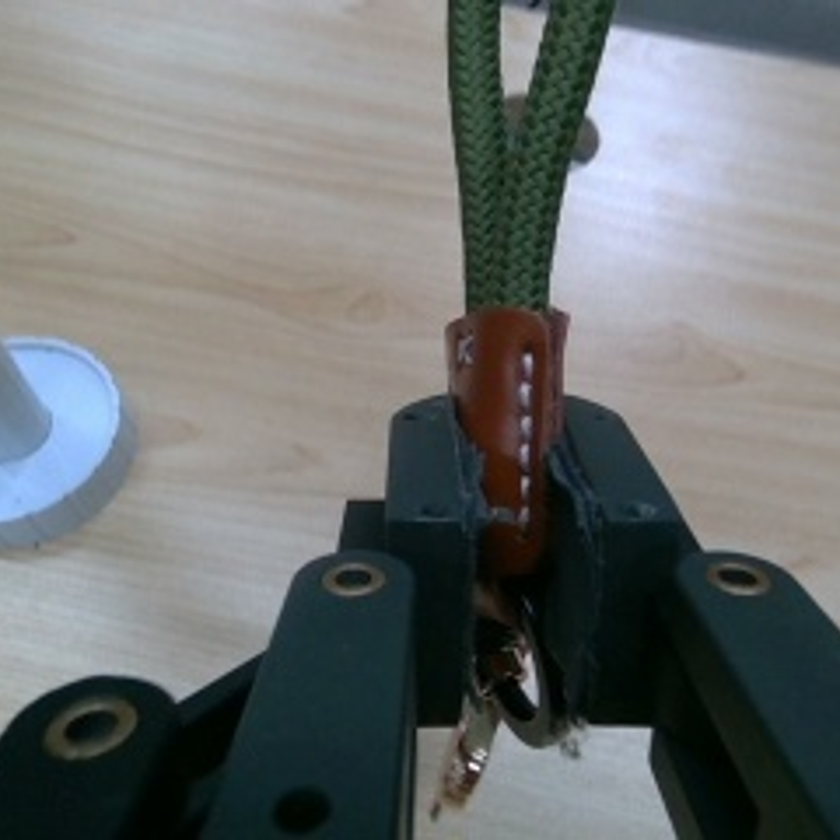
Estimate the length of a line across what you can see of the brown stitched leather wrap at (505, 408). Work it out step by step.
Real span ~ 3.1 cm
Endpoints: (505, 309), (505, 575)
Apparent span = 575 - 309 = 266 px
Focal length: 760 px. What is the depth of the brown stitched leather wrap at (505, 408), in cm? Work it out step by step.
Distance = focal length * real span / apparent span = 760 * 3.1 / 266 = 8.9 cm
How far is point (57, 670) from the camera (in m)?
0.187
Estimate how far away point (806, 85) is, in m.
0.332
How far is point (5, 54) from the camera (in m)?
0.310
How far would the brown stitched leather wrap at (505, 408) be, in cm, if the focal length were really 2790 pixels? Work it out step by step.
Distance = focal length * real span / apparent span = 2790 * 3.1 / 266 = 32.5 cm
